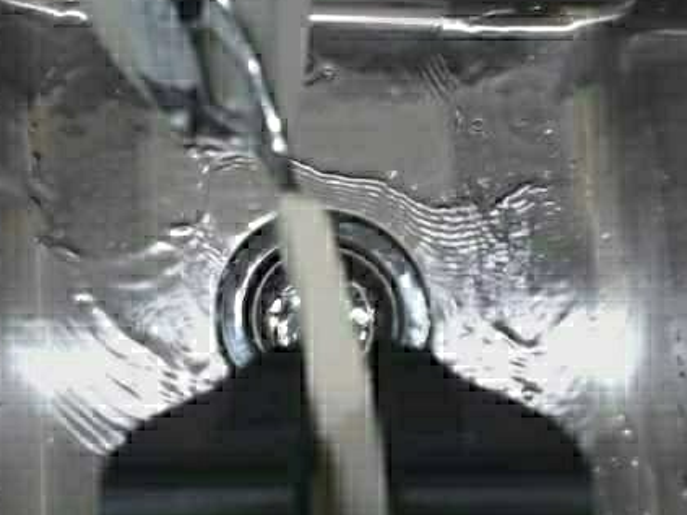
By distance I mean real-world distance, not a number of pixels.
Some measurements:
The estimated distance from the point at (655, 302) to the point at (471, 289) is 9.2 cm.
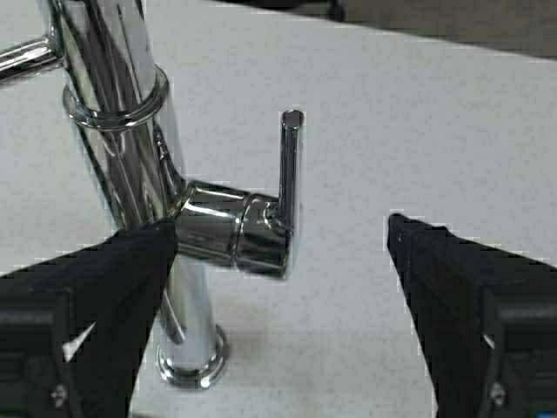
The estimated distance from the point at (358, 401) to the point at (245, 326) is 9.8 cm.
